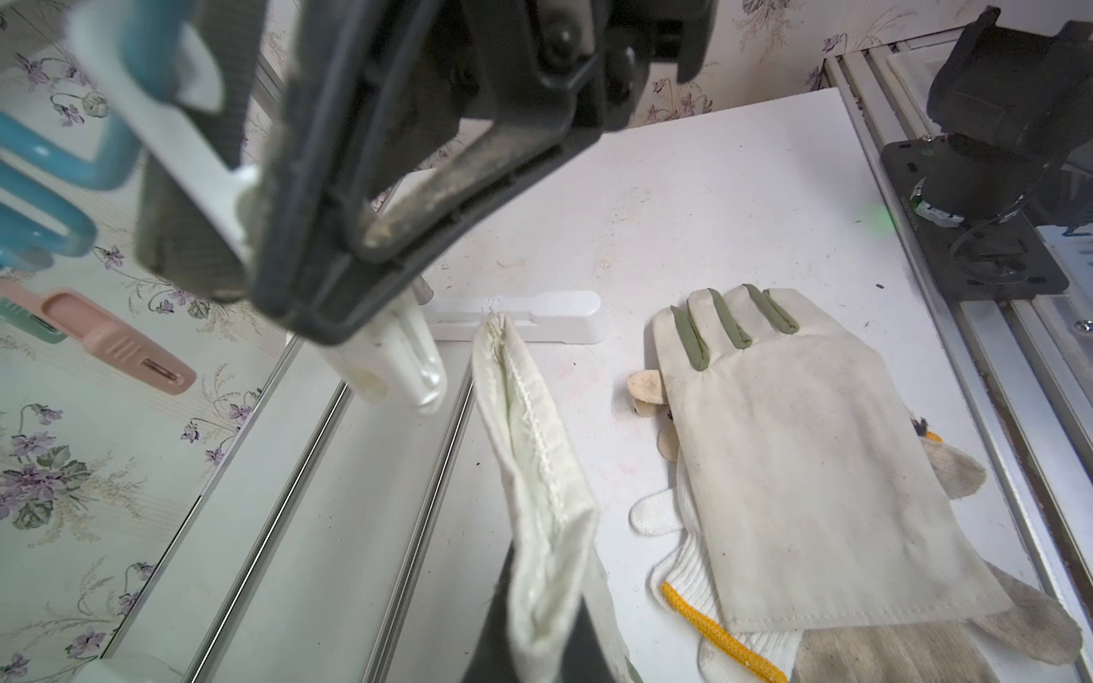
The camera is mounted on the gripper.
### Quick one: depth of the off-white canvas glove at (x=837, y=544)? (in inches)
Roughly 8.8 in from the viewpoint.

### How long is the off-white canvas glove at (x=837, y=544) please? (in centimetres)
About 23.1 cm.

